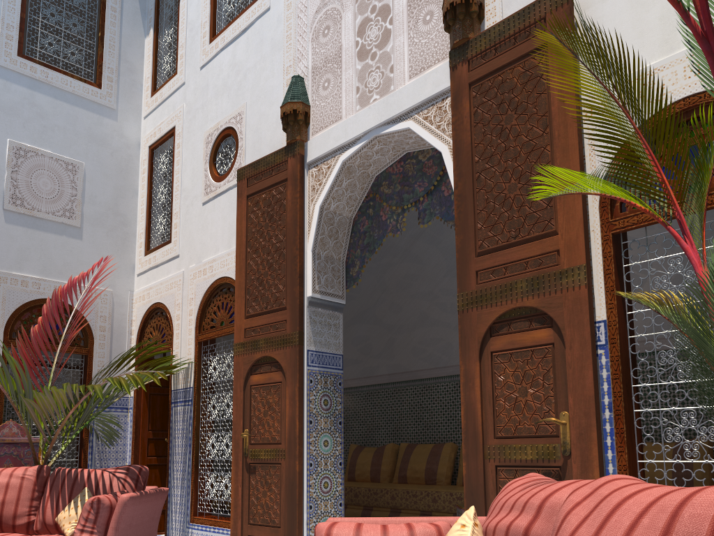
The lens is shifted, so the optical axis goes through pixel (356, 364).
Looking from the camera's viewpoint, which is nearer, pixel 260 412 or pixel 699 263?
pixel 699 263

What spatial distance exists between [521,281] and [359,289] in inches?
166

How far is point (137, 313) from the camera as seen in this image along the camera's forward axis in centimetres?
506

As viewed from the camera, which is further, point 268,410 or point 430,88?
point 268,410

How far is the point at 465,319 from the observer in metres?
2.57

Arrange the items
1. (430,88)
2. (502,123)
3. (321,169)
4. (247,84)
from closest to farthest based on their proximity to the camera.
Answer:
(502,123), (430,88), (321,169), (247,84)

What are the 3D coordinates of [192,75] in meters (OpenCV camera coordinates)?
(-1.28, -2.25, 4.74)

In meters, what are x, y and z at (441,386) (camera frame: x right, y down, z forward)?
(0.77, 0.20, 5.63)

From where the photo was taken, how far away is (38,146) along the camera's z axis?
4.74 meters

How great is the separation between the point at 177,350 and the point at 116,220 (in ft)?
4.72

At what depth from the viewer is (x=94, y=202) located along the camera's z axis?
5.00m

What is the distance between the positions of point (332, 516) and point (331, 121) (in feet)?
7.26

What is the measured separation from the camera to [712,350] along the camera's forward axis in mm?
1203

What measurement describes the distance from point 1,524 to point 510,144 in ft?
10.2

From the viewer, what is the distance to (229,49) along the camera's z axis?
437 cm

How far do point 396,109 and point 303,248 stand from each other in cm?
90

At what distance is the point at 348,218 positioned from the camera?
3.61 meters

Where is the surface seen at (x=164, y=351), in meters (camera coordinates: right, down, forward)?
(-0.98, -0.07, 3.10)

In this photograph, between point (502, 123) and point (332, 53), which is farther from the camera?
point (332, 53)

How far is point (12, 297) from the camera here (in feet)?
14.7

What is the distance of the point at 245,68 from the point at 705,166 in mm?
3543

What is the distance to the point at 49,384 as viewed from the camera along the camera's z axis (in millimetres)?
3708

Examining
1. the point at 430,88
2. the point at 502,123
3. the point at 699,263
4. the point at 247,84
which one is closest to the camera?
the point at 699,263
